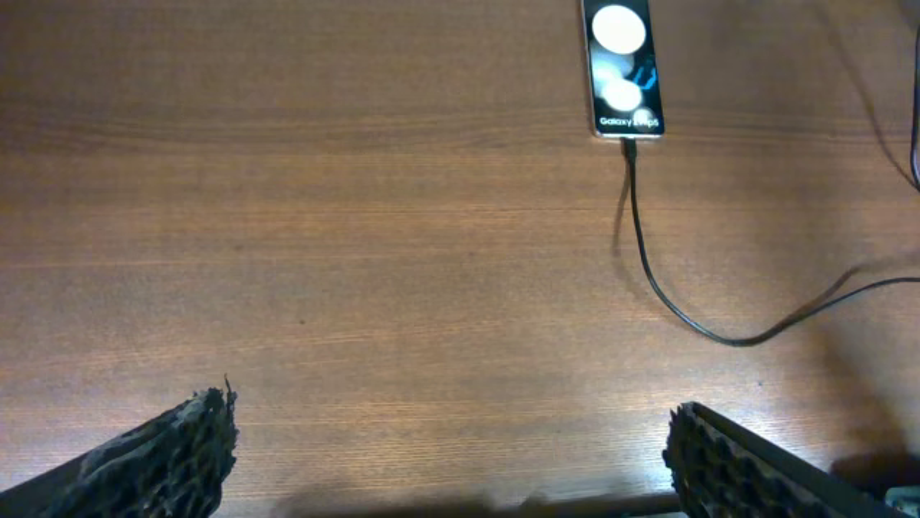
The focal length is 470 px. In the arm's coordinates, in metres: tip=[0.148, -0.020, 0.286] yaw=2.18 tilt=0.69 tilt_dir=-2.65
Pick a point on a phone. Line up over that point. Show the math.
Phone: at (627, 112)
Going straight down, the gripper lands at: (423, 383)
Gap right in the picture ≈ 0.190 m
Gap up in the picture ≈ 0.256 m
Picture right, in the arm's axes = (cos(yaw), sin(yaw)) = (cos(2.18), sin(2.18)) = (-0.572, 0.820)
Picture up, in the arm's axes = (-sin(yaw), cos(yaw)) = (-0.820, -0.572)
Move = gap right · picture right + gap up · picture up = 0.190 · (-0.572, 0.820) + 0.256 · (-0.820, -0.572) = (-0.319, 0.009) m
Goal = tip + move = (0.148, -0.020) + (-0.319, 0.009) = (-0.171, -0.011) m
Length of the move = √((-0.319)² + 0.009²) = 0.319 m
Already lined up (within 0.02 m)? 0.319 ≥ 0.02, so no
